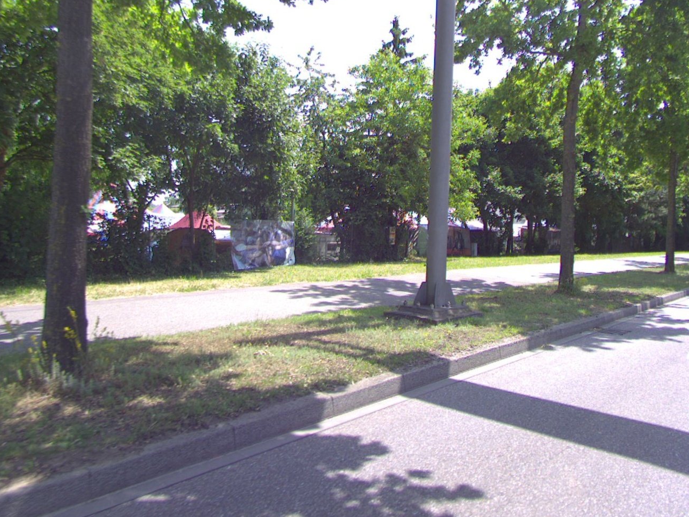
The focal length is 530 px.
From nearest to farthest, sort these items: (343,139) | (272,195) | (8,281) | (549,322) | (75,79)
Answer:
1. (75,79)
2. (549,322)
3. (8,281)
4. (272,195)
5. (343,139)

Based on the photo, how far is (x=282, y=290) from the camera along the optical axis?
1064cm

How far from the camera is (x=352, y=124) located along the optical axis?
28.4 m

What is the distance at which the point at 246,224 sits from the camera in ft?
60.8

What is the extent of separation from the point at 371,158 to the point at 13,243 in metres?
16.0

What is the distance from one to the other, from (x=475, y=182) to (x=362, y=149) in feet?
25.9

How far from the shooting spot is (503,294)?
11.3 meters

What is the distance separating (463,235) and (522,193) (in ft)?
17.2

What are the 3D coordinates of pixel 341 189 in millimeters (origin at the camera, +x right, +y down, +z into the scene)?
(-133, -3008, 24020)

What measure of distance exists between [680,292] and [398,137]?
15383 millimetres

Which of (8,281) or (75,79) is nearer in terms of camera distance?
(75,79)

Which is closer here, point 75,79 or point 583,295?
point 75,79

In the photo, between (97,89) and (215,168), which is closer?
(97,89)

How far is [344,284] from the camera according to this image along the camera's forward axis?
12.1 metres

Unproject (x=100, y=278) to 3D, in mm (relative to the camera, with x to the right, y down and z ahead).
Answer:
(-6140, 493, 12933)

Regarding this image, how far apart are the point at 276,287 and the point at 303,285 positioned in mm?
639

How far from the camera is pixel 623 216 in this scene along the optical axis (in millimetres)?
44558

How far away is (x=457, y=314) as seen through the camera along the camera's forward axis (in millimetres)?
8318

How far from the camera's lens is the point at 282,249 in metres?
20.0

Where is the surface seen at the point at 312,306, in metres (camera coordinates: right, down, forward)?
(-0.56, 0.80, 9.07)

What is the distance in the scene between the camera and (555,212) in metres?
33.9

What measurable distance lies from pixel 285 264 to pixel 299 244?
1474 millimetres

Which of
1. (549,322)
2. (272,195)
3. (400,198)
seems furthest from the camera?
(400,198)
